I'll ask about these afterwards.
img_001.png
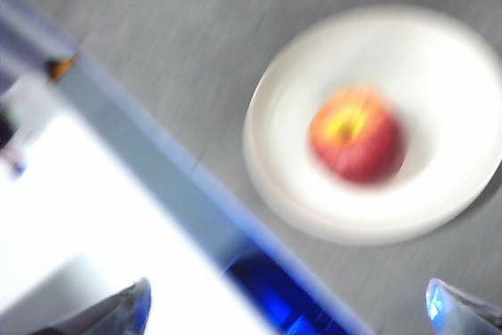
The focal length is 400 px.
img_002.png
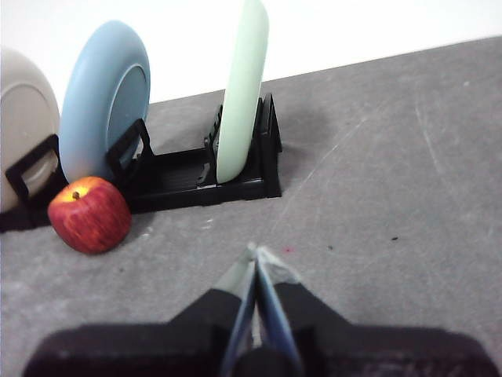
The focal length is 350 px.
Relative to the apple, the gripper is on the right.
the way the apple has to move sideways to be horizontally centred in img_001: left.
